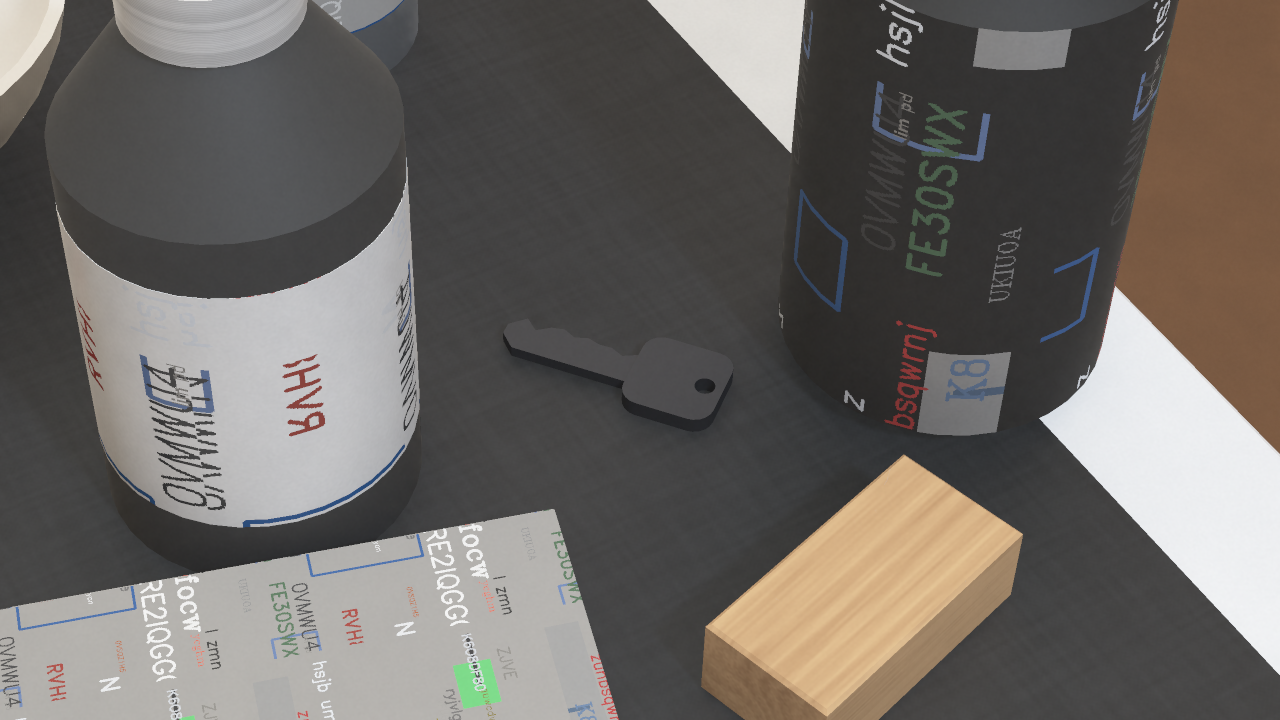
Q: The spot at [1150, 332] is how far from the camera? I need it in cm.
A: 52 cm
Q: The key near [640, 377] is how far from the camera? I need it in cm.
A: 50 cm
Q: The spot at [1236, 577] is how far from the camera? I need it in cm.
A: 48 cm
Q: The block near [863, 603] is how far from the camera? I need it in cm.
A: 45 cm
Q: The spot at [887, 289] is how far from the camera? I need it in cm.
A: 47 cm
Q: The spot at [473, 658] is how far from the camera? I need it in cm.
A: 44 cm
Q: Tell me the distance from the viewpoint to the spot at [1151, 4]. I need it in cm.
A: 43 cm
